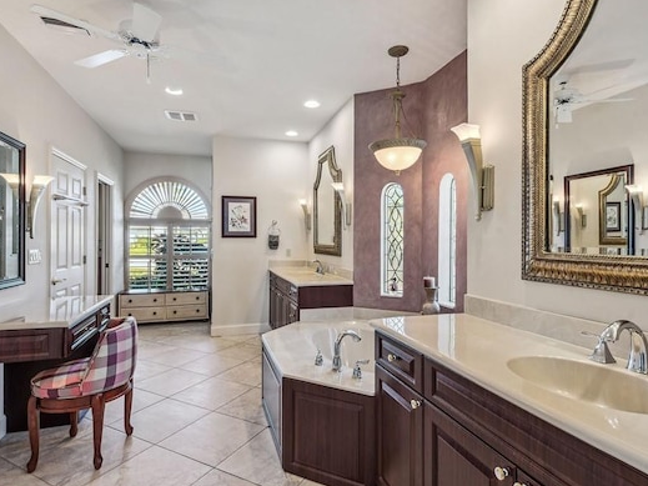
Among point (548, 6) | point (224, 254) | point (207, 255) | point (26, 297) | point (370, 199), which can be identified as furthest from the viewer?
point (207, 255)

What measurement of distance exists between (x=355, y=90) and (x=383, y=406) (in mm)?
3053

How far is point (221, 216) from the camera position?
18.4 ft

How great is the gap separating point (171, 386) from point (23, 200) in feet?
6.60

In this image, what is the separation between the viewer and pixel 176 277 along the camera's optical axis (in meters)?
6.55

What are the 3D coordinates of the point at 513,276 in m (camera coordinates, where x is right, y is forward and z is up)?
(0.94, 1.96, -0.17)

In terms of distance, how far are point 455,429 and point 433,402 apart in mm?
145

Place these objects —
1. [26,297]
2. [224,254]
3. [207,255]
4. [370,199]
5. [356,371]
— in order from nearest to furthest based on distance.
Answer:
[356,371]
[26,297]
[370,199]
[224,254]
[207,255]

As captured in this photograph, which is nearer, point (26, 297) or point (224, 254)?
point (26, 297)

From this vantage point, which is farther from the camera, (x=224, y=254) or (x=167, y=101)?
(x=224, y=254)

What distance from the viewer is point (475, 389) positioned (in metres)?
1.31

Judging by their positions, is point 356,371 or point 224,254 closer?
point 356,371

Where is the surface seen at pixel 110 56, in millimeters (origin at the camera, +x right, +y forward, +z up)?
(-1461, 2696, 1272)

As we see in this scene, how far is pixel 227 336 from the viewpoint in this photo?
5552 mm

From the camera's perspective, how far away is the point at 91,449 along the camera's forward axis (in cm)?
261

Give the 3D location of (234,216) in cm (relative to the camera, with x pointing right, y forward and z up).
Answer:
(-129, 564, 37)

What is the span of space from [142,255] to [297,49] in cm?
469

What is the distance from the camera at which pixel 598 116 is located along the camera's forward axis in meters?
1.53

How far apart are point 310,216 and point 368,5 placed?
351 cm

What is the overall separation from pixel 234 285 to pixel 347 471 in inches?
151

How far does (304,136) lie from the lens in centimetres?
566

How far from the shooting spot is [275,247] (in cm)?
579

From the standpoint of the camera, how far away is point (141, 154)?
6.67m
